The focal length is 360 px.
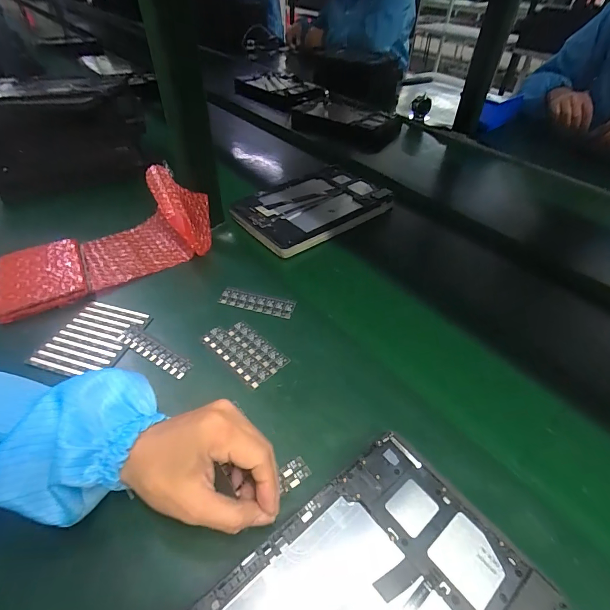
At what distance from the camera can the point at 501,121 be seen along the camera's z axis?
0.88m

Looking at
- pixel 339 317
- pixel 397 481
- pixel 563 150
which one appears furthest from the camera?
pixel 563 150

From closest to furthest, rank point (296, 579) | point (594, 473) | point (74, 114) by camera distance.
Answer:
point (296, 579) → point (594, 473) → point (74, 114)

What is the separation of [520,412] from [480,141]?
0.75 m

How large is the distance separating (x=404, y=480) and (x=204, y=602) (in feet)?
0.52

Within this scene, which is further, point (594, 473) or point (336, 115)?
point (336, 115)

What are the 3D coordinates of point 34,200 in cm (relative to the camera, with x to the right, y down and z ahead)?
(-45.4, -17.5, 60.4)

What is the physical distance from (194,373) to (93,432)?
5.26 inches

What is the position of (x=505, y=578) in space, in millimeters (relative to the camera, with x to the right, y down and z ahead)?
(132, 180, 237)

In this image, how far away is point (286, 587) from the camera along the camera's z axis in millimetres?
232

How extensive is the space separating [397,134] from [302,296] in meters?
0.65

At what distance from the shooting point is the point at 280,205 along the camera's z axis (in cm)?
58.0

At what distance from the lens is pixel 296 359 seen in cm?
38.6

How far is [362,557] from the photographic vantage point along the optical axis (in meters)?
0.24

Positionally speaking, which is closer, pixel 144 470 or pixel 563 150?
pixel 144 470

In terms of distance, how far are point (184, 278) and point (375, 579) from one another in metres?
0.39

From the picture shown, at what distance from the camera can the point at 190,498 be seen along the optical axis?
233 millimetres

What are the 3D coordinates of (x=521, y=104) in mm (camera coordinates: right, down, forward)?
(524, -485, 871)

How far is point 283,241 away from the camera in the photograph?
513 mm

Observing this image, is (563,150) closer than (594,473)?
No

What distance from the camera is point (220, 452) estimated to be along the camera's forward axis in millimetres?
231

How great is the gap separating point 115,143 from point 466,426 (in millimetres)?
686

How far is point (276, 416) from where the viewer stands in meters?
0.34
